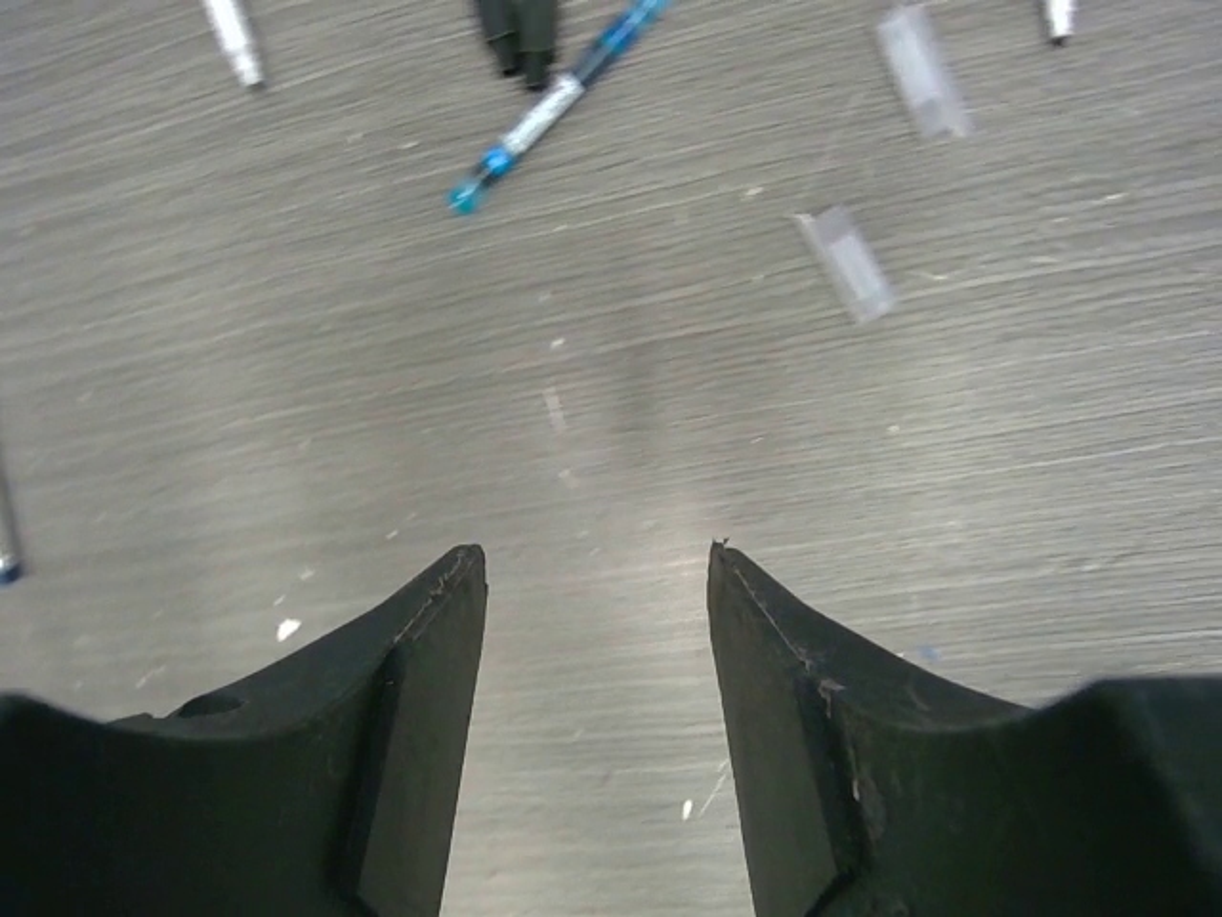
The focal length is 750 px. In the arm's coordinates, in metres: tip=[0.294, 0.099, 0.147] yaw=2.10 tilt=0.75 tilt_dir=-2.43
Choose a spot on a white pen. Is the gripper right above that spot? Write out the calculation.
White pen: pixel (243, 52)
Where the gripper would land: (657, 464)
Offset right in the image ≈ -0.152 m
Offset up in the image ≈ 0.152 m
Image right, in the arm's axes = (cos(yaw), sin(yaw)) = (cos(2.10), sin(2.10)) = (-0.505, 0.863)
Image up, in the arm's axes = (-sin(yaw), cos(yaw)) = (-0.863, -0.505)
Move = offset right × image right + offset up × image up = -0.152 × (-0.505, 0.863) + 0.152 × (-0.863, -0.505) = (-0.054, -0.208) m
Target = tip + move = (0.294, 0.099) + (-0.054, -0.208) = (0.240, -0.109) m
Distance to move = √((-0.054)² + (-0.208)²) = 0.215 m
Lined up (within 0.02 m)? 0.215 ≥ 0.02, so no
